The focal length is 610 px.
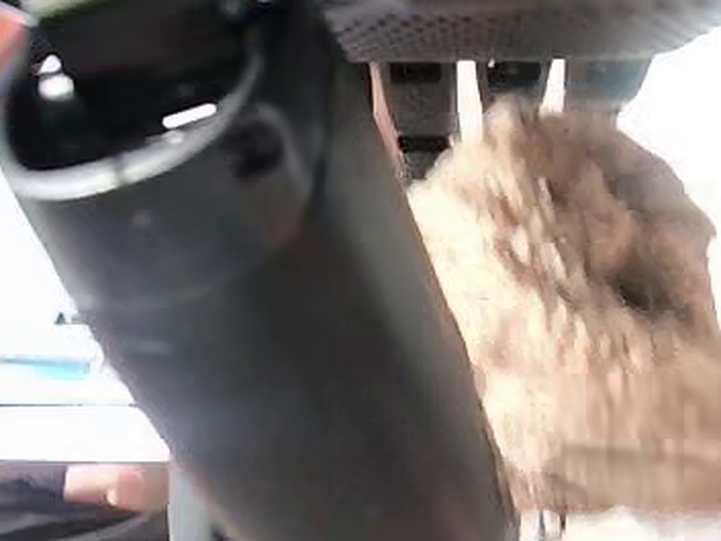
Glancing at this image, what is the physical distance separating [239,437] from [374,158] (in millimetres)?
32

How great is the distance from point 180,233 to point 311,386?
0.067 feet

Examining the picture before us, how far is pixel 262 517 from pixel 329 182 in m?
0.042

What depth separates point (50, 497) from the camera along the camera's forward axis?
1018 mm

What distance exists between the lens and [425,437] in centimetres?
7.3

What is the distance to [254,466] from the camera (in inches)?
2.72

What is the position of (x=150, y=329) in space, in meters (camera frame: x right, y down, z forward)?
(-0.018, 0.005, 0.059)

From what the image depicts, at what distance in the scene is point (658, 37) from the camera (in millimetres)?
69

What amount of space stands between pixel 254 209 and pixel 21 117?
23mm

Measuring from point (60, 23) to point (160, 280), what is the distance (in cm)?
2.2

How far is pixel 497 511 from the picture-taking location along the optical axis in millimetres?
88

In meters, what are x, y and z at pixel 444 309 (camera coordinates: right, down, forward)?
(0.010, 0.005, 0.073)

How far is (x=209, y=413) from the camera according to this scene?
2.54 inches

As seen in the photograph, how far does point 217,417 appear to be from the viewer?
0.213 ft

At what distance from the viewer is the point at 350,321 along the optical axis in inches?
2.39

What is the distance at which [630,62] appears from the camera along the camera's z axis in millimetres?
98

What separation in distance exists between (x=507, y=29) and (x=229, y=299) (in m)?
0.043

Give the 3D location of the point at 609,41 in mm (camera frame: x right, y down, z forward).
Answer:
(31, -29, 72)
